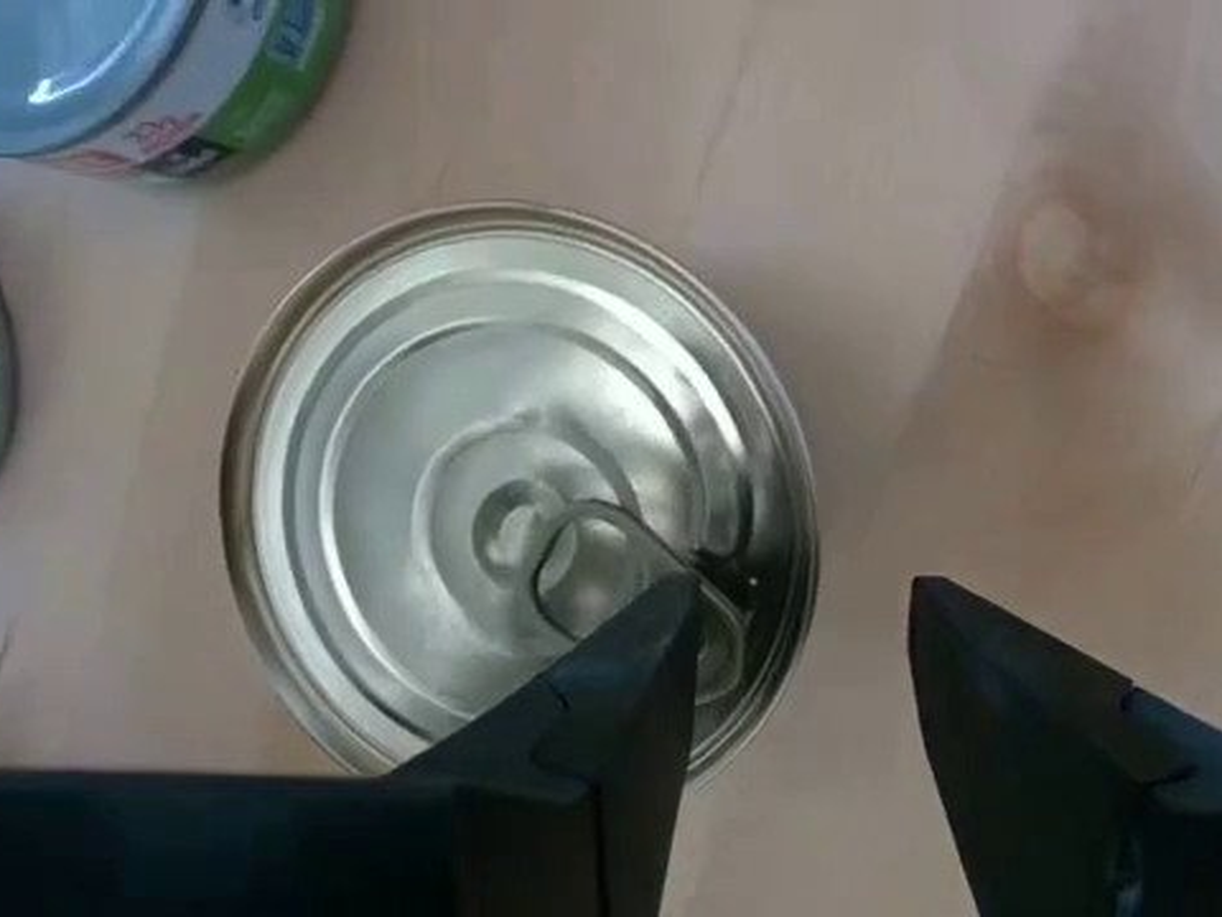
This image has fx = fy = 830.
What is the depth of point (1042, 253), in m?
0.126
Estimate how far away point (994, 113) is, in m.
0.124
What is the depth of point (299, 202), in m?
0.147
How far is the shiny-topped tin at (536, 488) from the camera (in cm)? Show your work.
Real span: about 7.5 cm
Edges: (222, 484), (810, 493)
Span in pixels = sqrt((810 - 222)^2 + (493 - 484)^2) = 588 px
Depth = focal length * real span / span in pixels = 830 * 7.5 / 588 = 10.6 cm
